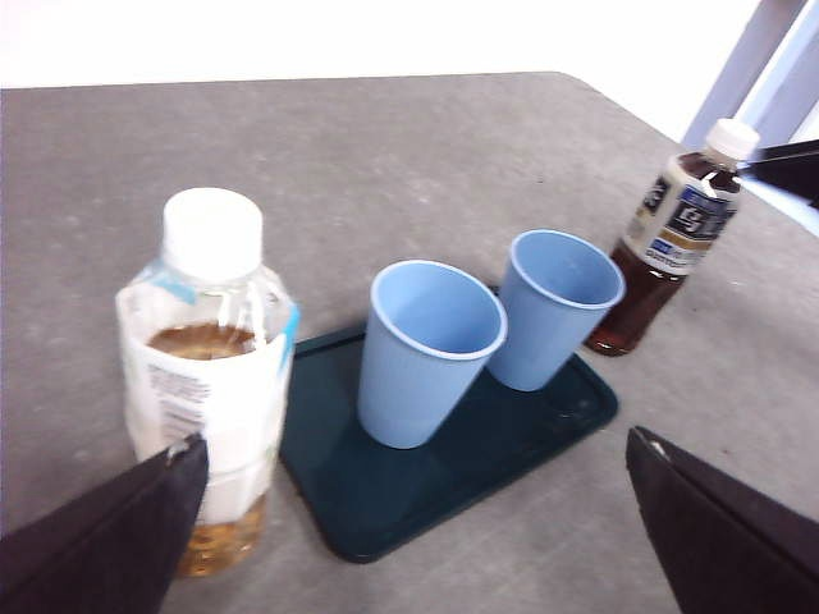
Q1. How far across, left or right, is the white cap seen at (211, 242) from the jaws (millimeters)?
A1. 67 to the left

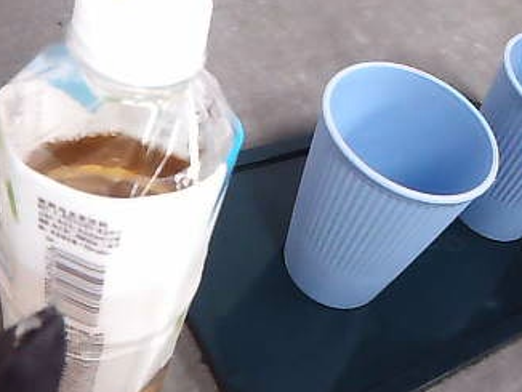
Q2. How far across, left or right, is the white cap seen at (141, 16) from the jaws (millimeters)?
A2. 42 to the left

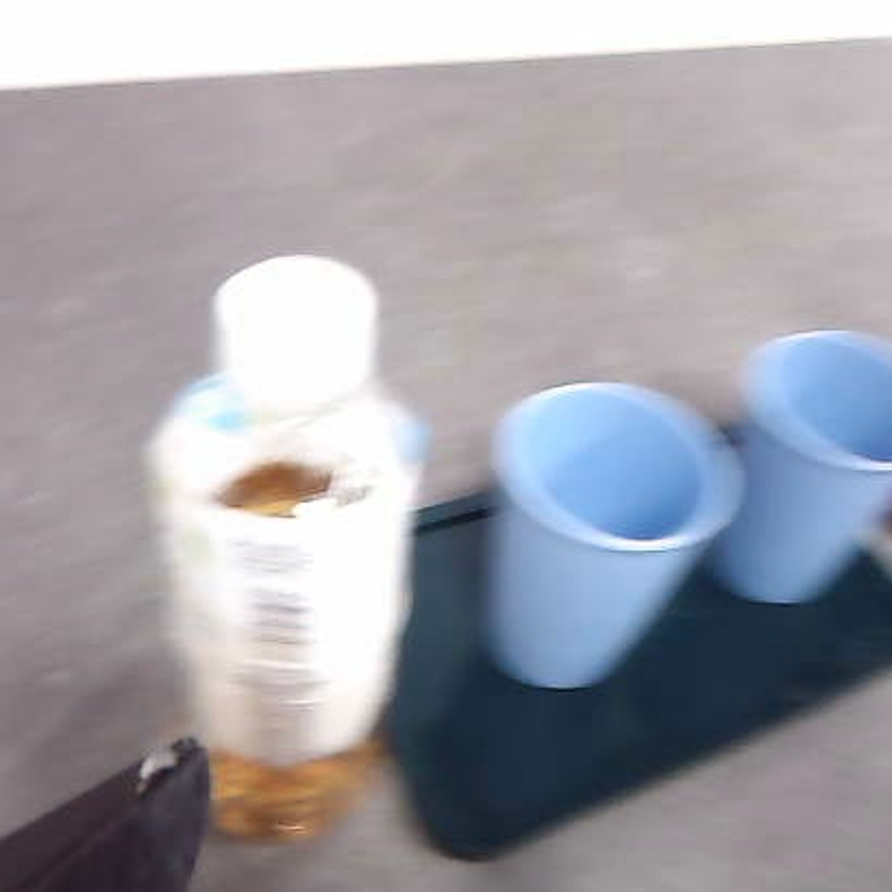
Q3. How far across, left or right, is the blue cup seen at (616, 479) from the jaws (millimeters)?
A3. 17 to the right

